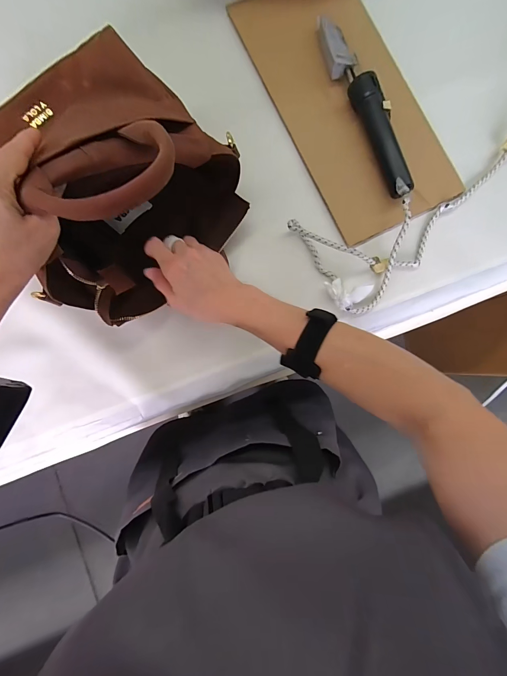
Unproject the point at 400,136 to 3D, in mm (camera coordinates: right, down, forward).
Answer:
(214, -293, 456)

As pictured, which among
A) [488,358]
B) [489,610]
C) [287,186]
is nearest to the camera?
[489,610]

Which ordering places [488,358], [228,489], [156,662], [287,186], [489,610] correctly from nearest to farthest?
[489,610] → [156,662] → [228,489] → [287,186] → [488,358]

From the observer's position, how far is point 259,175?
1.430 ft

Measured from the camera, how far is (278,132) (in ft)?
1.446

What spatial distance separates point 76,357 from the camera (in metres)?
0.386

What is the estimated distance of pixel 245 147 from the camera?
0.437m

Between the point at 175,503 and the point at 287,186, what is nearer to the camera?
the point at 175,503

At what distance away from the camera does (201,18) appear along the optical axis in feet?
1.504

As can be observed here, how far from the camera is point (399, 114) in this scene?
456 mm

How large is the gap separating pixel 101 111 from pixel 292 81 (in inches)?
10.95

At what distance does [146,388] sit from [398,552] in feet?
1.062

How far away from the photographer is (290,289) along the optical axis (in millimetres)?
433

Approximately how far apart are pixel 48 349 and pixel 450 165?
0.592 m

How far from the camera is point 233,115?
440mm

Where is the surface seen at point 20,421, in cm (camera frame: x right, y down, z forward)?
(-28.2, 10.1, 37.9)

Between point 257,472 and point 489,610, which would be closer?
point 489,610

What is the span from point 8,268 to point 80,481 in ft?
4.167

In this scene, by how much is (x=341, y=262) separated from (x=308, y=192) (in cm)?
11.0

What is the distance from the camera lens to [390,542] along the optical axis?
0.163 metres

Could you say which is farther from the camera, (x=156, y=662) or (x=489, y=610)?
(x=156, y=662)

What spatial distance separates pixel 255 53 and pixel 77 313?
441 millimetres

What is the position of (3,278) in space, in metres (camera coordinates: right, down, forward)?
(-0.180, -0.043, 0.226)
